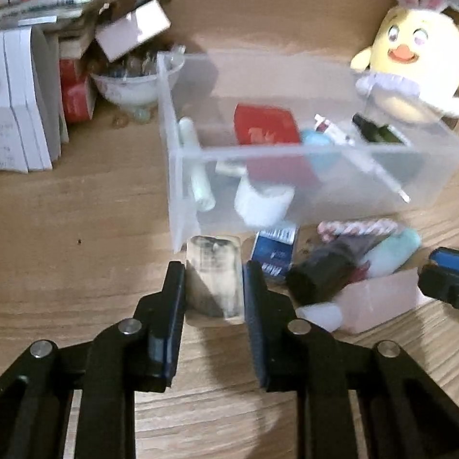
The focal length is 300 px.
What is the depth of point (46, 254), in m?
0.18
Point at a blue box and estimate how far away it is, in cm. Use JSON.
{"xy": [276, 248], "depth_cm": 19.6}
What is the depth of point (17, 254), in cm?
17.8
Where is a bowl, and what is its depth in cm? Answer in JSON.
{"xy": [139, 86], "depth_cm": 27.0}
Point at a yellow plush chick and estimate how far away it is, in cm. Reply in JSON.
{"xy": [417, 77], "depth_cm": 29.3}
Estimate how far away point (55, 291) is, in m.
0.16
